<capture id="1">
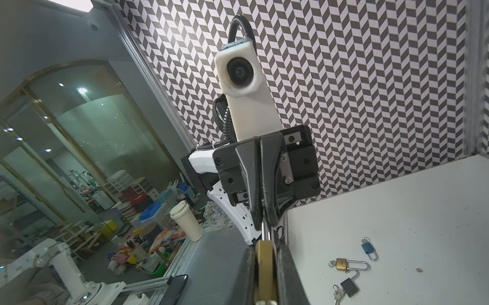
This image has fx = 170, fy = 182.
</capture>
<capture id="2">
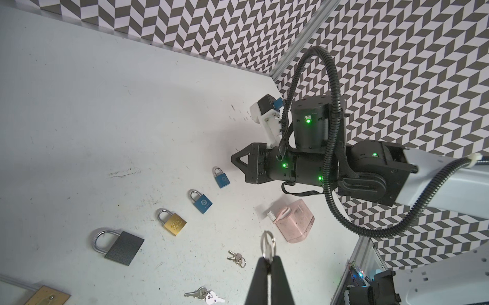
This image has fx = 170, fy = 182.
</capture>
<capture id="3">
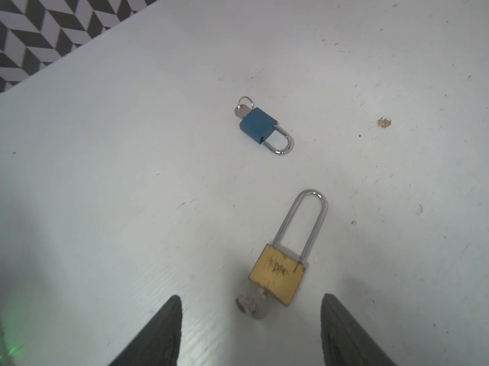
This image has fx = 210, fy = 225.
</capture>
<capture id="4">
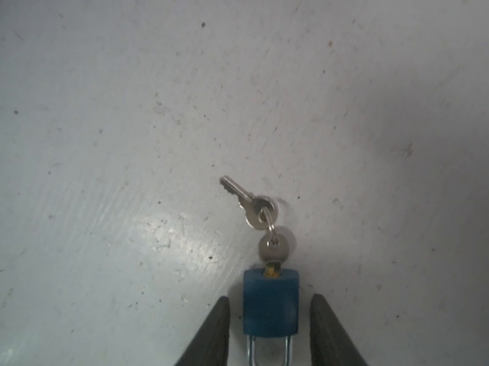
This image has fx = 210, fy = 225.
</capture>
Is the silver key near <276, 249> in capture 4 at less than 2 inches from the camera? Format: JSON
{"estimate": false}
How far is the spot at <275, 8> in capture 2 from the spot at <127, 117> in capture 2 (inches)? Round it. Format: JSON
{"estimate_in": 20}
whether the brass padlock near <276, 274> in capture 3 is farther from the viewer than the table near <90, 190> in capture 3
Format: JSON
{"estimate": false}
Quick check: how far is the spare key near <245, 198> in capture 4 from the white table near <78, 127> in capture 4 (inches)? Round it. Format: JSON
{"estimate_in": 3}
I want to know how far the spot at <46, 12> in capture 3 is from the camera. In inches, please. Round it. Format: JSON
{"estimate_in": 11}
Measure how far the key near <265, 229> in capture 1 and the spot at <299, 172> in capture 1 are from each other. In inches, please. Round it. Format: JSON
{"estimate_in": 3}
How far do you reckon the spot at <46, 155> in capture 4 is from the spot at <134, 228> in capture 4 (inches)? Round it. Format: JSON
{"estimate_in": 2}
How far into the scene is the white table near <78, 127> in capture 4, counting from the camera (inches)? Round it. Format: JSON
{"estimate_in": 4}
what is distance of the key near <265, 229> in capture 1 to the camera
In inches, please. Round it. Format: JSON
{"estimate_in": 4}
